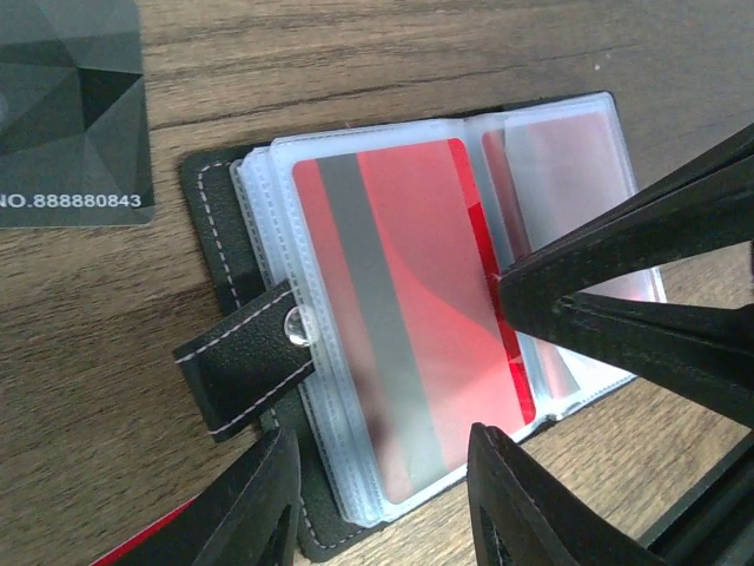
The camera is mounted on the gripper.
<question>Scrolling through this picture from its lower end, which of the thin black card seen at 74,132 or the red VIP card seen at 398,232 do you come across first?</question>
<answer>the red VIP card</answer>
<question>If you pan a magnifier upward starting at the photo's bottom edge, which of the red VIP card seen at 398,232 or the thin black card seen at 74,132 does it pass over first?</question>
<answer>the red VIP card</answer>
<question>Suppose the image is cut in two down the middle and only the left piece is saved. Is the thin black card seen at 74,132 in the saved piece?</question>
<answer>yes</answer>
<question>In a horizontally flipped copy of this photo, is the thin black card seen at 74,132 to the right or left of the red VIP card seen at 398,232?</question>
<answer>right</answer>
